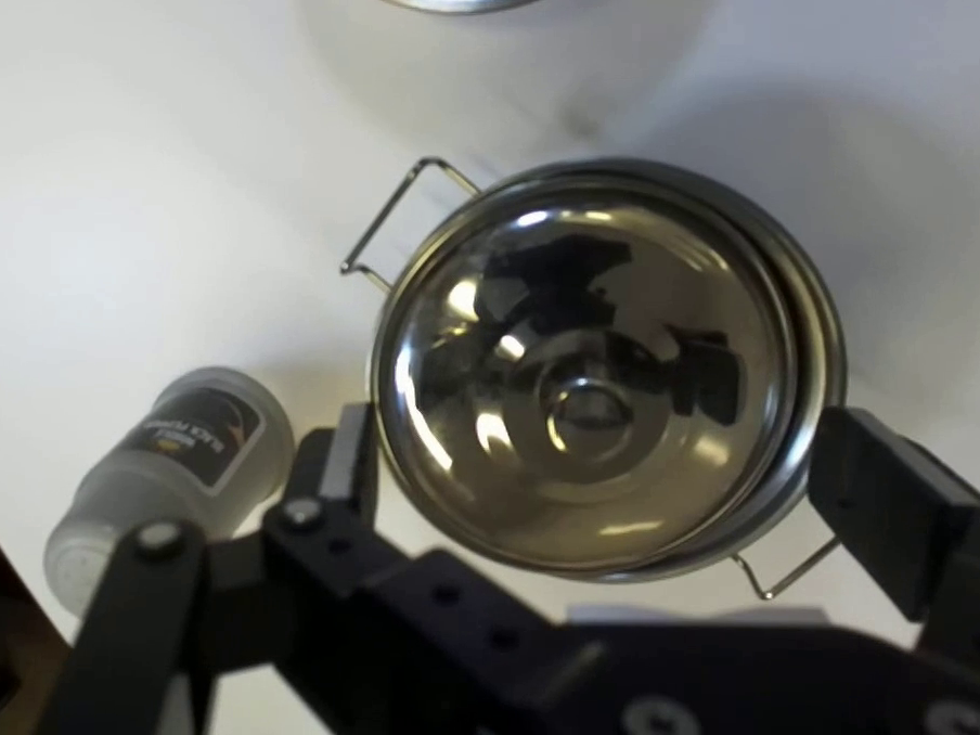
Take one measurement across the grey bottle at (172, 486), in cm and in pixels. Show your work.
True span ≈ 8.0 cm
Opposite edges: (55, 599), (270, 394)
Apparent span = √((270 − 55)² + (599 − 394)²) = 297 px
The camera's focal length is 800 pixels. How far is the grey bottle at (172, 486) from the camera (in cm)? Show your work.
Depth = focal length × true span / apparent span = 800 × 8.0 / 297 = 21.5 cm
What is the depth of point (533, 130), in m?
0.200
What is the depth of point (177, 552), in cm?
10.3
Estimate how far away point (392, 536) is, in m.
0.249
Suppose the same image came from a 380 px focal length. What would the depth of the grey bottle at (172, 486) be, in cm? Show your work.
Depth = focal length × true span / apparent span = 380 × 8.0 / 297 = 10.2 cm
